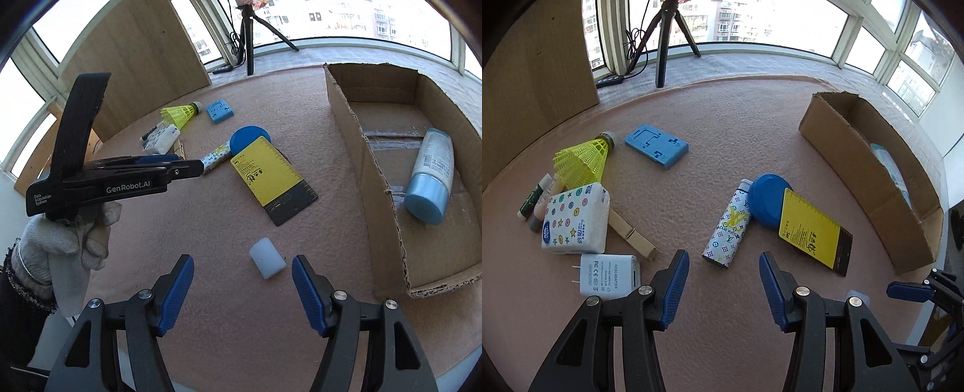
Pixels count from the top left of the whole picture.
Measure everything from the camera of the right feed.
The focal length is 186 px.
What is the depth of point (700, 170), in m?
0.183
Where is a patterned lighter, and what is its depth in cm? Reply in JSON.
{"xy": [729, 229], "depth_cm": 14.7}
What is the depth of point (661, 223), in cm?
15.4
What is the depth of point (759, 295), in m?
0.135
